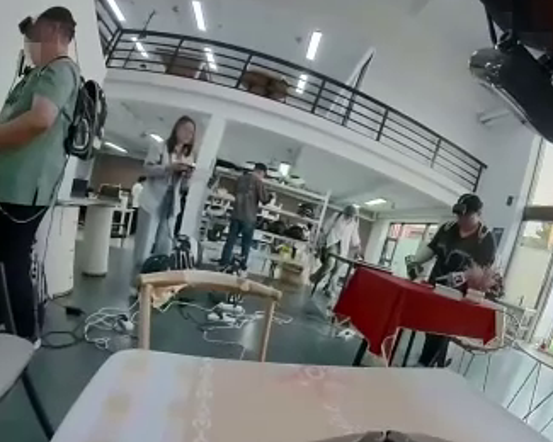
The point at (269, 345) and the red-covered table @ (412, 313) are 1.18 metres apart.
The vector from the point at (223, 223) to the point at (468, 128) has a length of 5.47 metres.
Measured in 3D, the distance from the point at (281, 138) to the point at (336, 126) is 0.96 metres.
Checking the point at (223, 223) against the red-covered table @ (412, 313), the one with less depth is the red-covered table @ (412, 313).
From the camera's viewpoint, the farther of the point at (269, 345) and the point at (225, 96) is the point at (225, 96).
The estimated depth of the point at (281, 138) from the camera is 4.86 metres.
